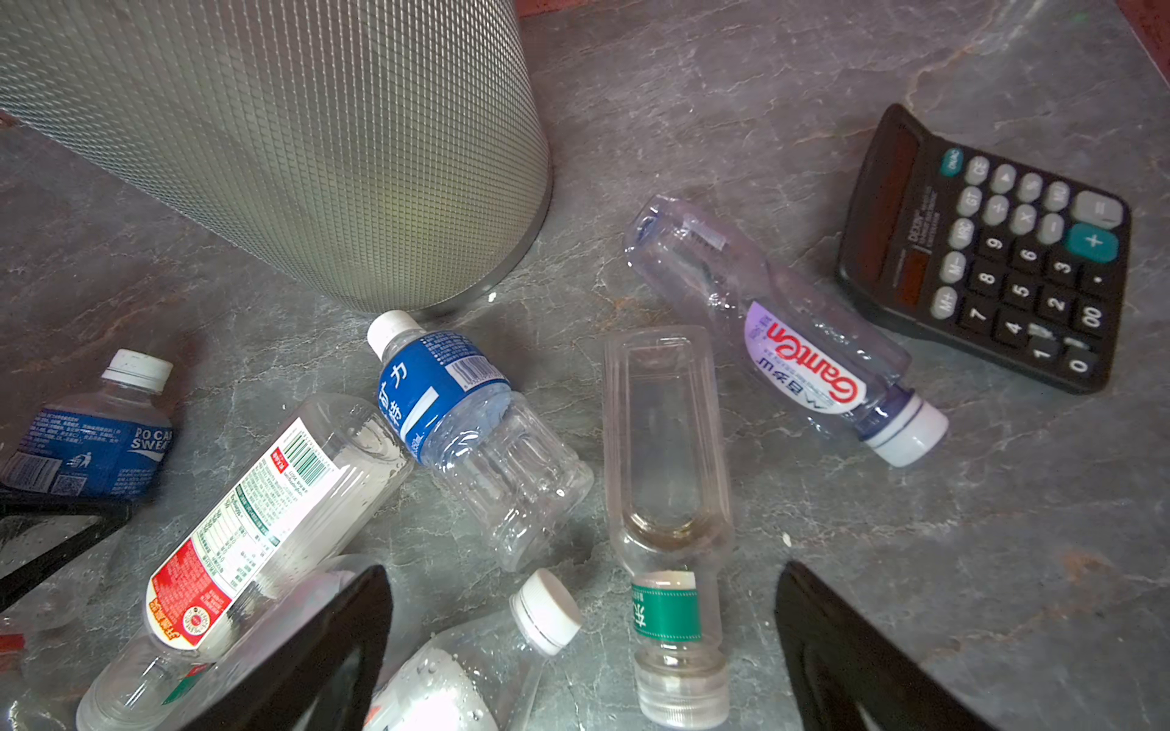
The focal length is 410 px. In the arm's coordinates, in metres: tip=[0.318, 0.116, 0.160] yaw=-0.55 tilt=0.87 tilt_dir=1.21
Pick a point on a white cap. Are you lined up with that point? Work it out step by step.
White cap: pixel (546, 613)
Where the gripper would land if lowered straight down: (625, 557)
Offset right in the picture ≈ -0.036 m
Offset up in the picture ≈ -0.021 m
Picture right, in the arm's axes = (cos(yaw), sin(yaw)) = (cos(-0.55), sin(-0.55)) = (0.853, -0.523)
Picture up, in the arm's axes = (-sin(yaw), cos(yaw)) = (0.523, 0.853)
Move = offset right · picture right + offset up · picture up = -0.036 · (0.853, -0.523) + (-0.021) · (0.523, 0.853) = (-0.042, 0.001) m
New position = tip + move = (0.318, 0.116) + (-0.042, 0.001) = (0.276, 0.117) m
Distance to move = √((-0.042)² + 0.001²) = 0.042 m
Lined up (within 0.02 m)? 0.042 ≥ 0.02, so no
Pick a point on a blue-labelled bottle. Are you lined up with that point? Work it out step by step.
Blue-labelled bottle: pixel (469, 427)
Where the gripper would land if lowered straight down: (625, 557)
Offset right in the picture ≈ -0.073 m
Offset up in the picture ≈ 0.057 m
Picture right, in the arm's axes = (cos(yaw), sin(yaw)) = (cos(-0.55), sin(-0.55)) = (0.853, -0.523)
Picture up, in the arm's axes = (-sin(yaw), cos(yaw)) = (0.523, 0.853)
Move = offset right · picture right + offset up · picture up = -0.073 · (0.853, -0.523) + 0.057 · (0.523, 0.853) = (-0.032, 0.087) m
New position = tip + move = (0.318, 0.116) + (-0.032, 0.087) = (0.286, 0.203) m
Distance to move = √((-0.032)² + 0.087²) = 0.093 m
Lined up (within 0.02 m)? 0.093 ≥ 0.02, so no
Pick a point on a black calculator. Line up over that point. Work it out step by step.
Black calculator: pixel (985, 252)
Where the gripper would land if lowered straight down: (625, 557)
Offset right in the picture ≈ 0.203 m
Offset up in the picture ≈ 0.142 m
Picture right, in the arm's axes = (cos(yaw), sin(yaw)) = (cos(-0.55), sin(-0.55)) = (0.853, -0.523)
Picture up, in the arm's axes = (-sin(yaw), cos(yaw)) = (0.523, 0.853)
Move = offset right · picture right + offset up · picture up = 0.203 · (0.853, -0.523) + 0.142 · (0.523, 0.853) = (0.247, 0.015) m
New position = tip + move = (0.318, 0.116) + (0.247, 0.015) = (0.565, 0.131) m
Distance to move = √(0.247² + 0.015²) = 0.247 m
Lined up before the move (within 0.02 m)? 0.247 ≥ 0.02, so no
